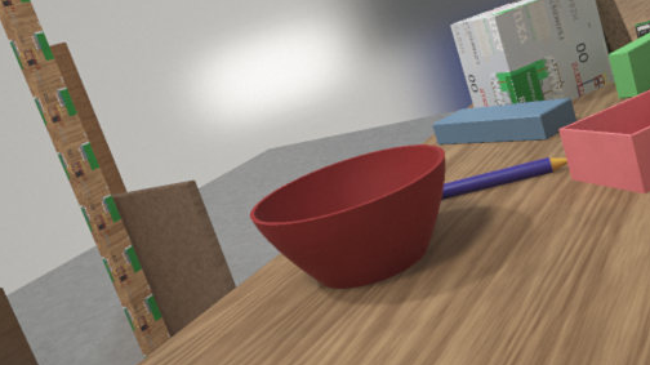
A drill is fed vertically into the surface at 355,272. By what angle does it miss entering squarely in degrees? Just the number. 58
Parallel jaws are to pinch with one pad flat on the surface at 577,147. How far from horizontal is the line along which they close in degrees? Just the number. 0
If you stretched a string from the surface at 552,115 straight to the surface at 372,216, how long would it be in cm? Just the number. 23.8
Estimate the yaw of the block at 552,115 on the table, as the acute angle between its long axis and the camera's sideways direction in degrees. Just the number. 54
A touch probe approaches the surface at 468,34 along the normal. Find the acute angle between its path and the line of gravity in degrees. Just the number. 90
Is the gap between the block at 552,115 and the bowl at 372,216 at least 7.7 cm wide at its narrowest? Yes.
